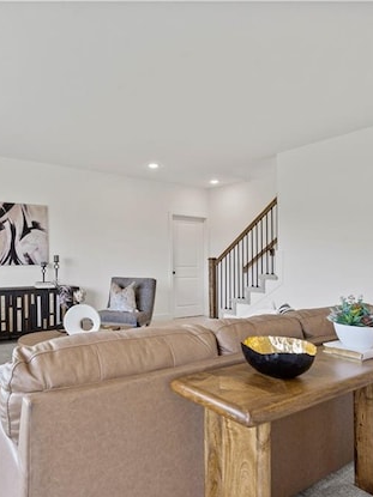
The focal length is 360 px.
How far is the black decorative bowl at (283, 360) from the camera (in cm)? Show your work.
Opposite edges: (241, 349), (315, 357)
Real size ≈ 25.3 cm
Size in the image = √((315 − 241)² + (357 − 349)²) = 74 px
Distance = focal length × real size / size in the image = 360 × 25.3 / 74 = 123.1 cm
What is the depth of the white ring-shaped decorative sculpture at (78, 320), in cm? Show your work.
Opposite edges: (63, 320), (100, 320)
Real size ≈ 27.3 cm
Size in the image = 100 − 63 = 37 px
Distance = focal length × real size / size in the image = 360 × 27.3 / 37 = 265.6 cm
